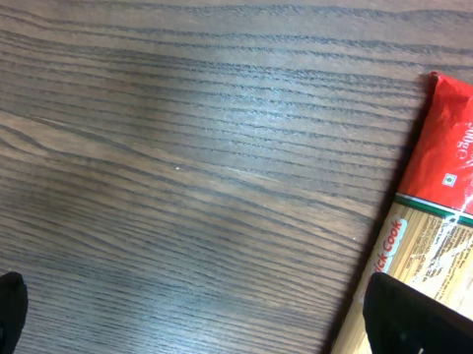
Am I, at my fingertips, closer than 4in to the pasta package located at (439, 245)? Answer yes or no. no
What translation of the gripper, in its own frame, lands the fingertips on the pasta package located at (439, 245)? 5.2in to the right; 1.3in down; 2.5in forward
